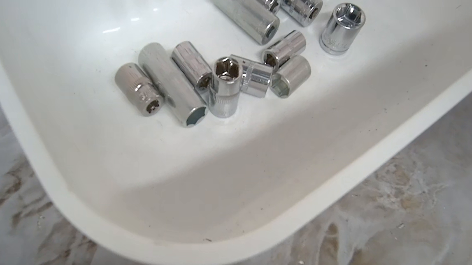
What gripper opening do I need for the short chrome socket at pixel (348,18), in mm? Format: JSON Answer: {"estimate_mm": 18}
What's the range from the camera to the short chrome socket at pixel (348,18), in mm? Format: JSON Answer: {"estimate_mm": 171}
